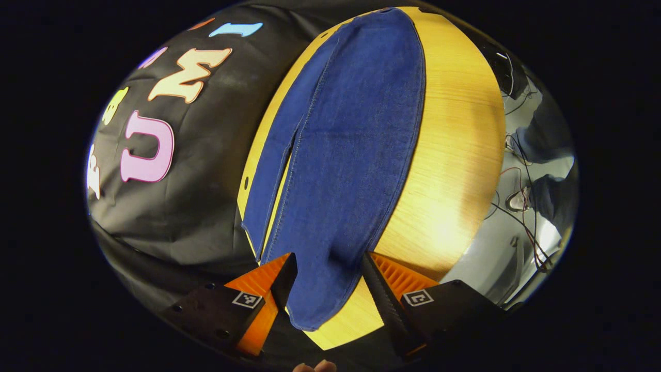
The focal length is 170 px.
### how far away is the wooden worktop seen at 454,155 from the camera in this shot
(Unit: centimeters)
9.2 cm

